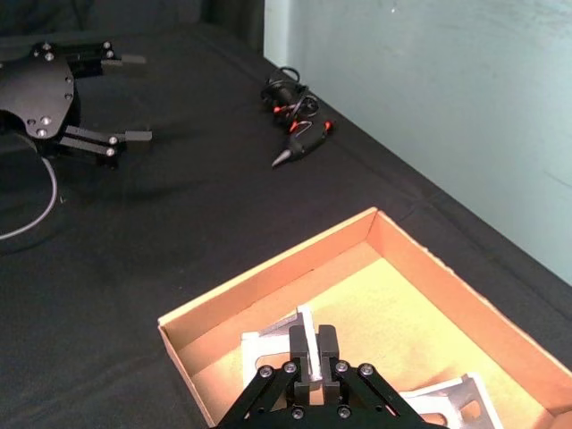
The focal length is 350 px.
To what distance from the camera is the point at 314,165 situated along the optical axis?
16.20 inches

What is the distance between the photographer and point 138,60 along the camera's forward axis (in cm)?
28.3

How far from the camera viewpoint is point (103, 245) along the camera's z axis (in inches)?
11.71

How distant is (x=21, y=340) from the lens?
236 millimetres

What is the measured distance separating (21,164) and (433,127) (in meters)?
0.667

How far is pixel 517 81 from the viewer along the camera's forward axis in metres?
0.544

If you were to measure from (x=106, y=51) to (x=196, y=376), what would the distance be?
10.10 inches

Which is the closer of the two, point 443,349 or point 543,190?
point 443,349

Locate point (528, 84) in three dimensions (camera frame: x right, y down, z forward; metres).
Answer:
(0.372, -0.200, 0.533)

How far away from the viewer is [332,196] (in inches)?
14.91

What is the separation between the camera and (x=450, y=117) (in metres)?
0.657

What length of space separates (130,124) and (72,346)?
27.6 centimetres

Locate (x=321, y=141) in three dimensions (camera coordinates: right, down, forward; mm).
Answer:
(45, -91, 438)

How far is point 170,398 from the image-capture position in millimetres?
222

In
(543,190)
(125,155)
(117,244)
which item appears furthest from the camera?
(543,190)

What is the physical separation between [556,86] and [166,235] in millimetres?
573

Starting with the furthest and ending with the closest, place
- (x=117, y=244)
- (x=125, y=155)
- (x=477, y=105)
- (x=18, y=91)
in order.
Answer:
(x=477, y=105)
(x=125, y=155)
(x=117, y=244)
(x=18, y=91)

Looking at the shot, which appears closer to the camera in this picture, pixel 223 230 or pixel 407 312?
pixel 407 312

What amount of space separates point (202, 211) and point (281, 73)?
0.253 metres

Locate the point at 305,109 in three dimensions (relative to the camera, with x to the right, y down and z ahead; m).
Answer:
(0.024, -0.127, 0.423)

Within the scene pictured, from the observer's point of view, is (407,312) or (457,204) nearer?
(407,312)

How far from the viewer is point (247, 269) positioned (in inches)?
11.79

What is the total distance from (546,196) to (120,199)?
0.625 meters
